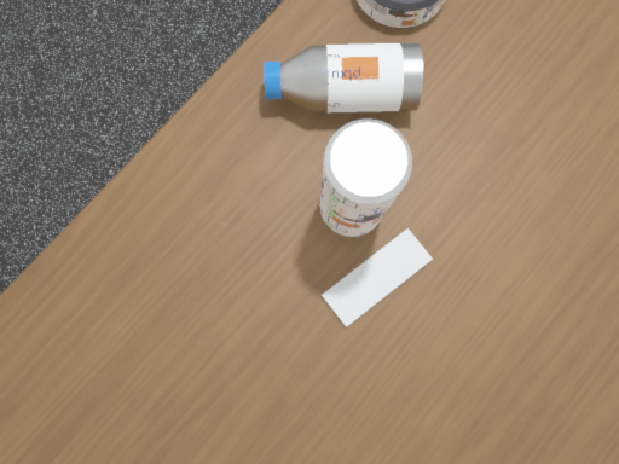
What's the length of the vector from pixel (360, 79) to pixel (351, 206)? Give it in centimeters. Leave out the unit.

13.3

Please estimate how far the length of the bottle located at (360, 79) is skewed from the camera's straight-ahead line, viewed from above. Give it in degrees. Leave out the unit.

89

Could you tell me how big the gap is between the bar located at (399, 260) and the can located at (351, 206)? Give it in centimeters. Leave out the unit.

1.7

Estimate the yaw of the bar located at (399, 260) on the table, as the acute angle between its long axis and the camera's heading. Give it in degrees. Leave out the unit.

53

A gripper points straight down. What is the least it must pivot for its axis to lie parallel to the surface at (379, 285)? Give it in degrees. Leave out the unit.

90

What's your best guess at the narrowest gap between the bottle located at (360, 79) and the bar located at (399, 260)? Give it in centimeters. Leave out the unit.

9.7

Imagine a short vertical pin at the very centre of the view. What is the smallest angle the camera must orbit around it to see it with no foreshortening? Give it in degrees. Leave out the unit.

81

